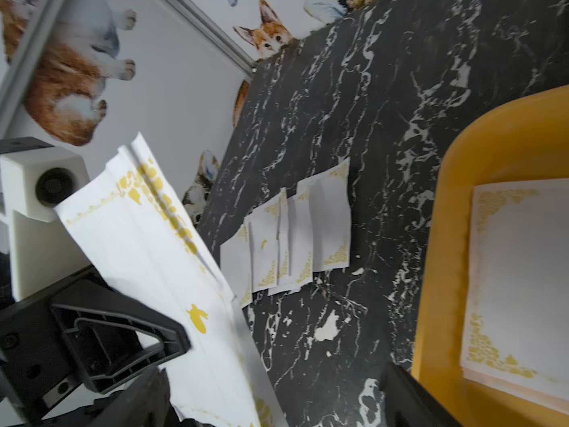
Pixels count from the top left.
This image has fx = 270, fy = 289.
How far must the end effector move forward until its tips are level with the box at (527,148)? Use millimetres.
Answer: About 158mm
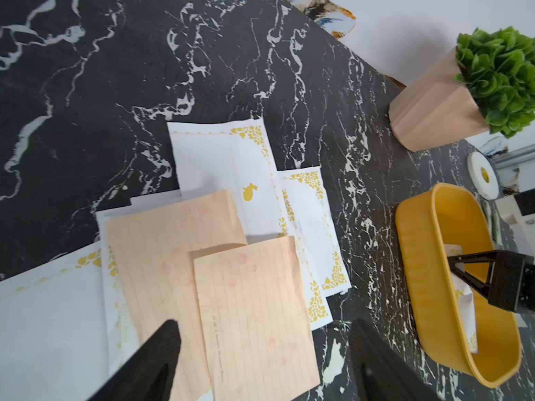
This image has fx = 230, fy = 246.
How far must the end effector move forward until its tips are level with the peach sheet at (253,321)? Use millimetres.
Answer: About 78mm
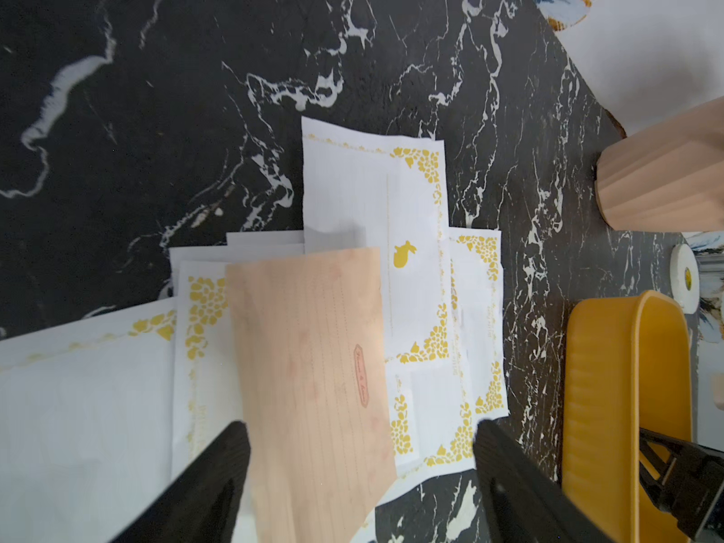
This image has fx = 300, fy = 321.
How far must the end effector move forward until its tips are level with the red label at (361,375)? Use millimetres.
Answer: About 70mm
